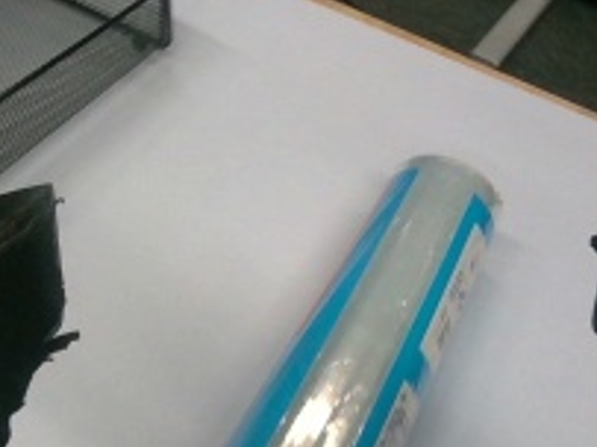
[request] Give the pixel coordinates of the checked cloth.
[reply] checked cloth not found
